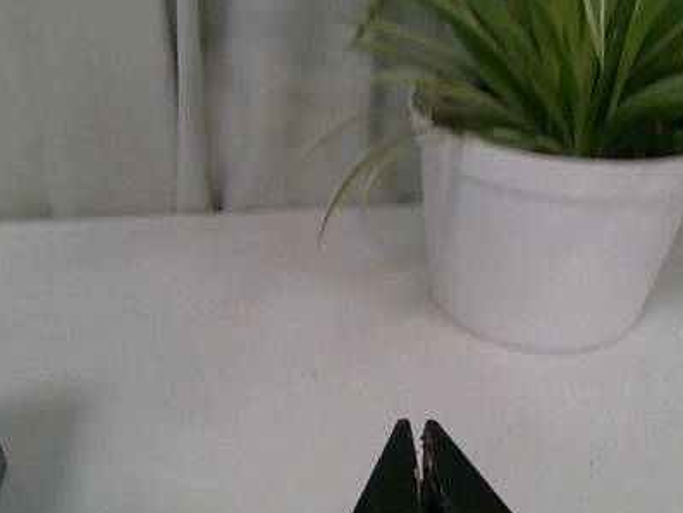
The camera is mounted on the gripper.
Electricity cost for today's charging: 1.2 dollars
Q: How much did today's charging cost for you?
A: Today's charging cost 1.2 dollars.
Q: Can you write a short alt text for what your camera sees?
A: A leafy green plant in a white pot stands on a pale surface in front of a grey curtain.
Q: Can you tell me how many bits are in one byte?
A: Eight bits
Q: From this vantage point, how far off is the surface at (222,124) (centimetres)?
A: 54.7
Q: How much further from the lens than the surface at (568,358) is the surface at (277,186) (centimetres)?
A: 16.4
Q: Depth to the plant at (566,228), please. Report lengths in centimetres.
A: 37.2
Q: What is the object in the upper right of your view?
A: It is a potted plant with long, narrow green leaves.
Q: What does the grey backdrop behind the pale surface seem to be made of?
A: It seems to be made of fabric, hanging in soft folds.
